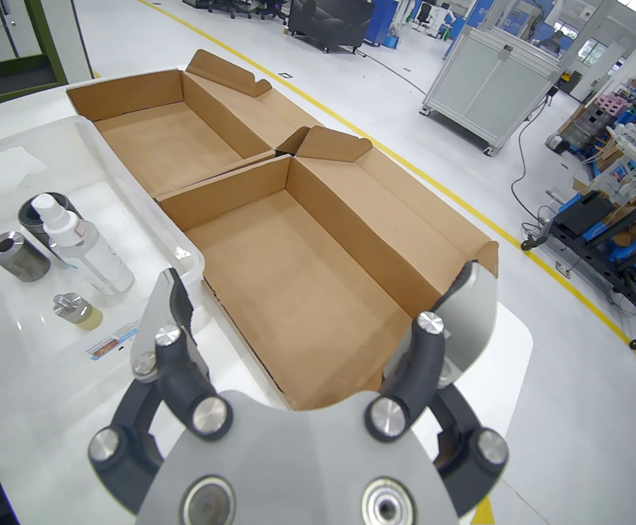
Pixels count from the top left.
the depth at pixel (339, 117)?

2.07 metres.

the depth at pixel (320, 16)?

2.95 metres.

the depth at pixel (470, 89)?

2.32 metres.

the depth at pixel (464, 148)?

2.38 metres.

the depth at pixel (455, 234)?

0.47 metres.

the depth at pixel (187, 108)?

0.51 metres.

What's the distance to pixel (46, 273) from the camera position?

0.27 metres.

